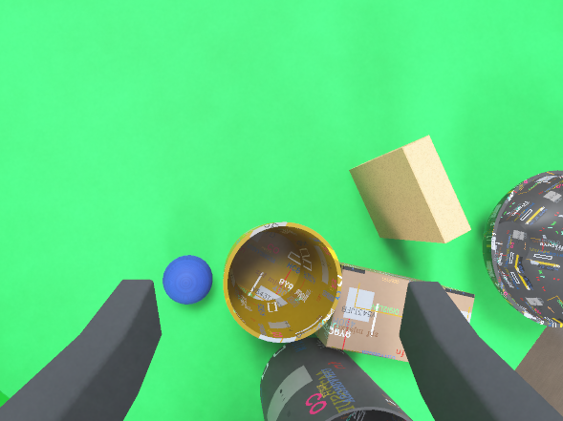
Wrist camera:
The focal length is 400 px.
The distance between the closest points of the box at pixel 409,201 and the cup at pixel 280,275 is 7.4 centimetres.
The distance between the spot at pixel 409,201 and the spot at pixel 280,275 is 14.2 centimetres.
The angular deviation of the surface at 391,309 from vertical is 90°.
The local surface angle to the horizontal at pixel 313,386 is 90°.
